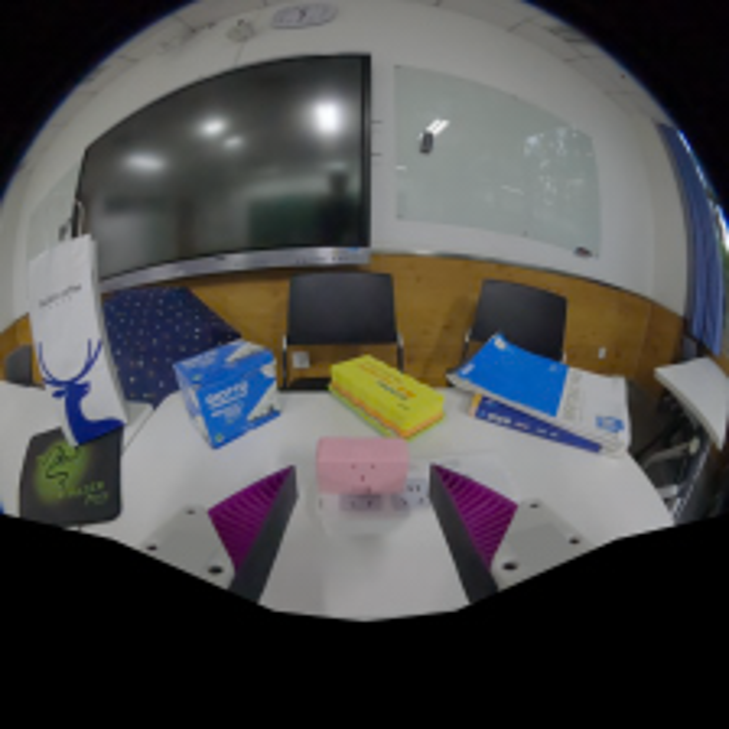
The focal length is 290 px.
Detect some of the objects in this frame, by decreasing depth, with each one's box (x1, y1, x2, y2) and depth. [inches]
black chair: [283, 273, 404, 391]; 43.6 in
black chair: [462, 280, 566, 361]; 42.7 in
blue book: [456, 335, 570, 417]; 17.4 in
blue book: [469, 394, 602, 452]; 14.5 in
yellow box: [332, 355, 446, 439]; 13.3 in
blue and white box: [172, 338, 280, 449]; 11.6 in
pink box: [316, 436, 410, 495]; 7.6 in

